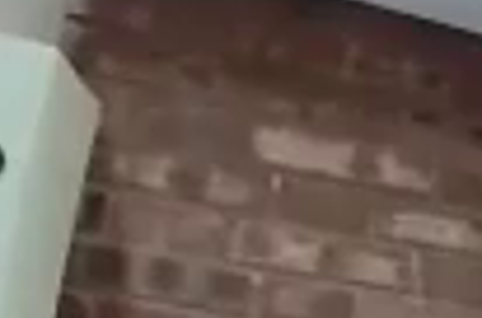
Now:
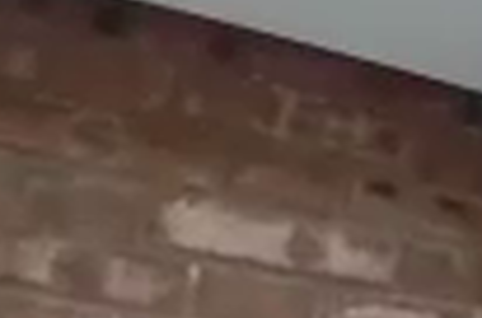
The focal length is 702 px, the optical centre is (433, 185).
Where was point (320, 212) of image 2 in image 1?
[376, 137]
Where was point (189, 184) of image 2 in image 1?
[273, 113]
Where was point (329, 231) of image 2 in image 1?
[383, 152]
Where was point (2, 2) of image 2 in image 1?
out of view
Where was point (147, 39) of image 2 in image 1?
out of view
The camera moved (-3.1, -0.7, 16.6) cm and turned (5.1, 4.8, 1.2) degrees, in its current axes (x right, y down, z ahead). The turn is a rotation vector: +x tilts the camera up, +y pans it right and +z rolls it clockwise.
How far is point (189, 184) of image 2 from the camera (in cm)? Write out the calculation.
Match in image 1: (273, 113)
Lens distortion: too large to triangulate
Depth ~ 62.8 cm
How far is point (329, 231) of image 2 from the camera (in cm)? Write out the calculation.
Match in image 1: (383, 152)
Lens distortion: small
With the camera's turn undone = (383, 152) rotated by (-5.1, -4.8, -1.2) degrees = (323, 216)
Shift in y = 216 - 231 = -15 px
Pixels from centre = 216 - 185 = 31 px
Depth = (focal length * move down - pixels from centre * move ahead) / shift = (702 * (-0.7) - 31 * 16.6) / (-15) = (-491.4 - 514.6) / (-15) = -1006 / (-15) = 67.1 cm
